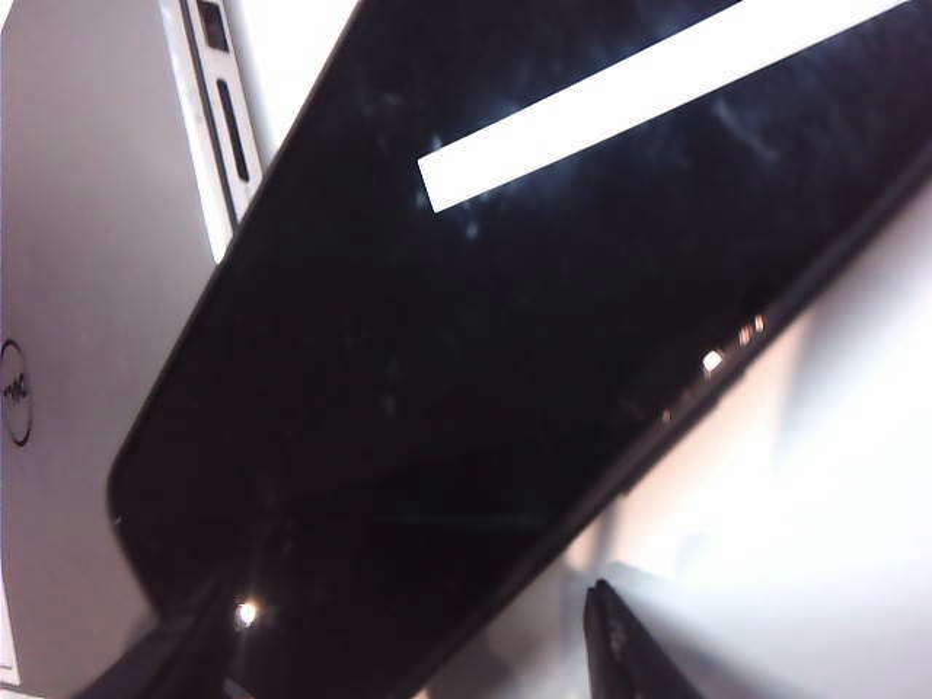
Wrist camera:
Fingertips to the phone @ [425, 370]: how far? 3.4 centimeters
